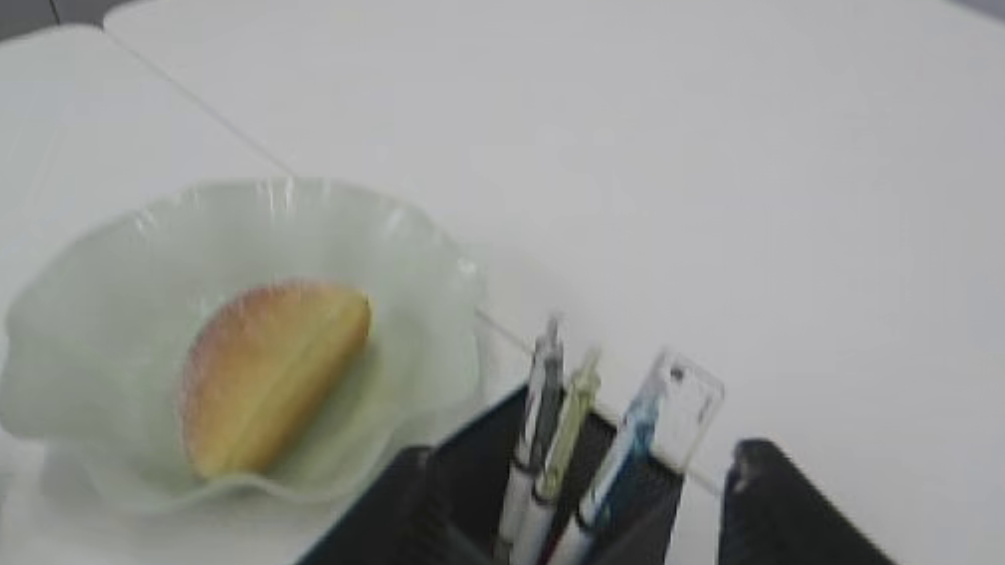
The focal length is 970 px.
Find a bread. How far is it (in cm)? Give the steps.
Position in the image: (277, 345)
Opposite edges: (191, 463), (323, 283)
Size in the image = √((323 − 191)² + (463 − 283)²) = 223 px
True size ≈ 10.2 cm
Depth = focal length × true size / size in the image = 970 × 10.2 / 223 = 44.4 cm
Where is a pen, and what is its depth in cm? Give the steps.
Position in the image: (548, 355)
Opposite edges: (514, 537), (558, 318)
Size in the image = √((558 − 514)² + (537 − 318)²) = 223 px
True size ≈ 8.7 cm
Depth = focal length × true size / size in the image = 970 × 8.7 / 223 = 37.8 cm
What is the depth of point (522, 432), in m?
0.372
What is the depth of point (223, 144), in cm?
65.8
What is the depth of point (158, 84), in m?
0.708
